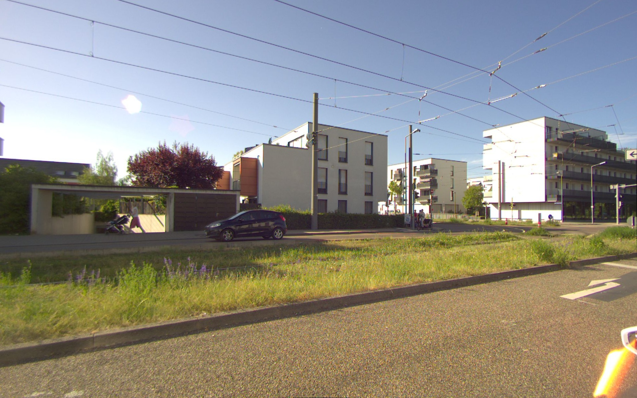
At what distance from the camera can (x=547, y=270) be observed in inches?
293

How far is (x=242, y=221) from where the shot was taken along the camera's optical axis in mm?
15241

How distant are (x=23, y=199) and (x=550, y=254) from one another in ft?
79.7

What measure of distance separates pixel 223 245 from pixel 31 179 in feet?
58.1

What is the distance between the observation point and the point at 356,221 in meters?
27.0

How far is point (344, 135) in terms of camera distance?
103 ft

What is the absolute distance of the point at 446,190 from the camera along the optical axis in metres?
77.6

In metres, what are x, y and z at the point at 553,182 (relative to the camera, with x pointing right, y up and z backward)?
(39.15, 3.12, -54.94)

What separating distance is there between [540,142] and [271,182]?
48104mm

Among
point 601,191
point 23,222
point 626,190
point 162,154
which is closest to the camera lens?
point 23,222

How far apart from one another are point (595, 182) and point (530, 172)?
17.7 m

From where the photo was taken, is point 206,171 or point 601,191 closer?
point 206,171

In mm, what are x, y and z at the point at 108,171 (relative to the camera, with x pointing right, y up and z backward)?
(-32615, 4391, -50184)

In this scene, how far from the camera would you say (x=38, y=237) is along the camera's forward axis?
14811 millimetres

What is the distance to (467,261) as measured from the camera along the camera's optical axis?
25.7 ft

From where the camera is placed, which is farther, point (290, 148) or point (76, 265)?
point (290, 148)

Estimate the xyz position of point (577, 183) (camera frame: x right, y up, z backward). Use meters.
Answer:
(46.24, 3.12, -58.81)

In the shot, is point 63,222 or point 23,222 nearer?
point 23,222

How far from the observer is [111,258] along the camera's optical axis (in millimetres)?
9049

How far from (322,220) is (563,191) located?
51.5 m

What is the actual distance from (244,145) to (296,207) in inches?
396

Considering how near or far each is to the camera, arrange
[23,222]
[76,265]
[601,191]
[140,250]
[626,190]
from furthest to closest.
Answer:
[626,190], [601,191], [23,222], [140,250], [76,265]

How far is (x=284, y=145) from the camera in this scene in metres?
27.9
